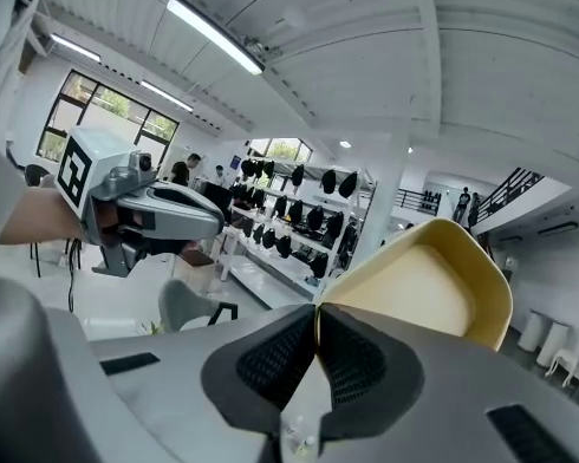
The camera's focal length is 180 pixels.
The range from the camera to point [441, 123] is 1.51 metres.
Depth-wise, point [205, 90] exceeds point [403, 132] by 1.20 metres.
The estimated depth of point [355, 66] from the camera is 1.39 metres.
